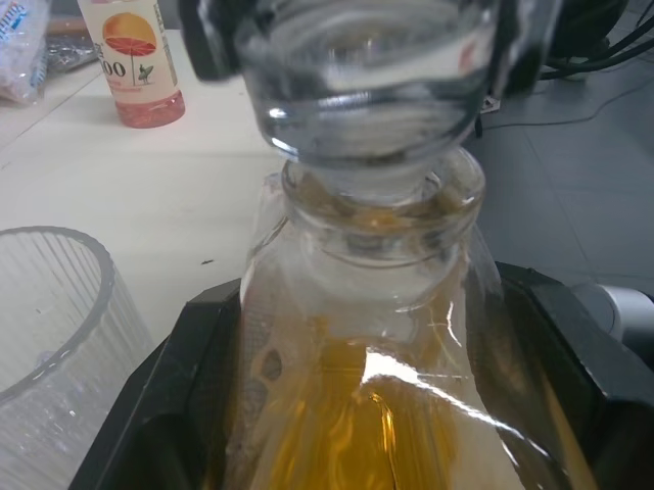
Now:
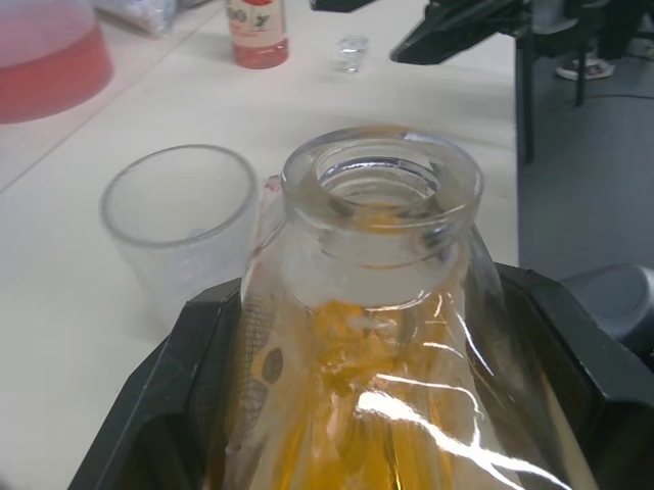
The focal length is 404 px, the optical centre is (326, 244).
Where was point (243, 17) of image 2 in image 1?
[122, 71]
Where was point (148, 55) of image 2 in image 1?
[12, 126]
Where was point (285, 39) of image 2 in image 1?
[179, 91]
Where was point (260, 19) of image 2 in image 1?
[143, 71]
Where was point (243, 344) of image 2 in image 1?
on the gripper
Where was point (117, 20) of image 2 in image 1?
out of view
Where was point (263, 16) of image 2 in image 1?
[146, 68]
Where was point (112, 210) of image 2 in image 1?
out of view
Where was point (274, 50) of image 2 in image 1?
[166, 105]
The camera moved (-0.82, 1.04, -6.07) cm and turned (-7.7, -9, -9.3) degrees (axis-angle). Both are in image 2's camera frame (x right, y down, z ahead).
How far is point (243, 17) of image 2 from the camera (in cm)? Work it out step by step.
In image 1: (122, 71)
Lens distortion: small
Without the rotation = (122, 71) rotated by (7.7, 9, 9.3) degrees = (219, -11)
Shift in y = -11 - 17 = -28 px
Pixels from centre = -11 - 244 = -255 px
Depth = (focal length * move down - pixels from centre * move ahead) / shift = (404 * 1.04 - (-255) * (-6.07)) / (-28) = (420.16 - 1547.85) / (-28) = -1127.69 / (-28) = 40.3 cm
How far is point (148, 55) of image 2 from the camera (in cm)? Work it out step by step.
In image 1: (12, 126)
Lens distortion: too large to triangulate
Estimated depth ≈ 45.9 cm
